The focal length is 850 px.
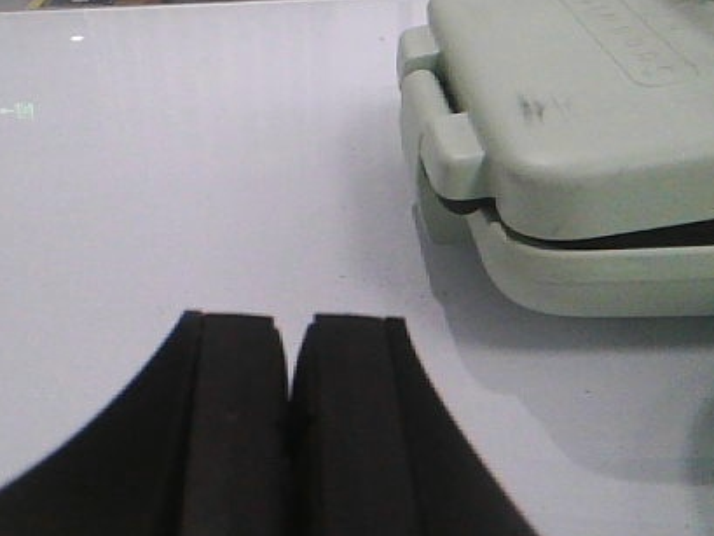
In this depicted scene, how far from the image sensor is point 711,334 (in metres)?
0.406

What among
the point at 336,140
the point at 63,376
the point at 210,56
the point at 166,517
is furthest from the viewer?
the point at 210,56

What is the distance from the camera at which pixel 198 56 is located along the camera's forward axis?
29.03 inches

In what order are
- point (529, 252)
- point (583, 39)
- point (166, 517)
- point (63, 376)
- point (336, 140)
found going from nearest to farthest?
point (166, 517) < point (529, 252) < point (63, 376) < point (583, 39) < point (336, 140)

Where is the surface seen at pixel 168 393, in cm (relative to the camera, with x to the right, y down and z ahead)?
(-2.1, 1.4, 9.4)

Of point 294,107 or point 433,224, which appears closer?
point 433,224

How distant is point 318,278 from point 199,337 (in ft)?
1.110

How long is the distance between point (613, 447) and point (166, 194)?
0.992 feet

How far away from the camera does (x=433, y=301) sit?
0.429m

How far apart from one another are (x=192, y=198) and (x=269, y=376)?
1.423ft

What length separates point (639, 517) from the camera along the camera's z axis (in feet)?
1.063

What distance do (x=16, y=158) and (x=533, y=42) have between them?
1.163 ft

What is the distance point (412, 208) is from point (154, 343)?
0.178 m

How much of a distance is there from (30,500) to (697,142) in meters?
0.319

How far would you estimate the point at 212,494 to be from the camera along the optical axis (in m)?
0.082

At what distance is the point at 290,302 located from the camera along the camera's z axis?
0.430m

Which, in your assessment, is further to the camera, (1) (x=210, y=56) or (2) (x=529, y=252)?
(1) (x=210, y=56)

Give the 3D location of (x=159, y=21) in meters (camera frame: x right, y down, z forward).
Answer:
(-0.197, -0.246, 0.830)

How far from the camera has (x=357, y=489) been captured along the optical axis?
83mm

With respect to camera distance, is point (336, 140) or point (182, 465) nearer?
point (182, 465)

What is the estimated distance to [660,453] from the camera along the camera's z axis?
0.348m

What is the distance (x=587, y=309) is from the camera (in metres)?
0.373

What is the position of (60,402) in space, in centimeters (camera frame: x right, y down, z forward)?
(-12.8, 5.8, 37.1)
